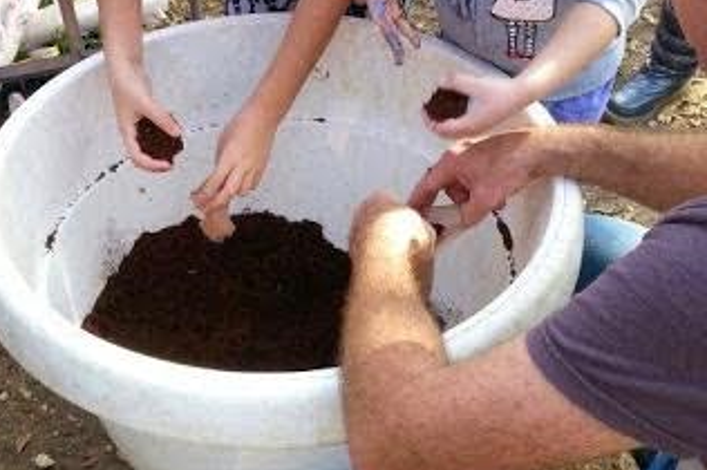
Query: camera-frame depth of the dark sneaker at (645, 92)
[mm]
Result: 2823
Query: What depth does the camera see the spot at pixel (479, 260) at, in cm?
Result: 202.5
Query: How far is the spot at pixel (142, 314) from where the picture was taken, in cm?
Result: 205.7
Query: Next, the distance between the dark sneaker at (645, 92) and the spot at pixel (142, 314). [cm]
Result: 114.6
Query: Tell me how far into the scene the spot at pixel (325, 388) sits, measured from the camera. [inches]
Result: 64.0
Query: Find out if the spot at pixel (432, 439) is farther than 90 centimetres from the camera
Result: Yep.
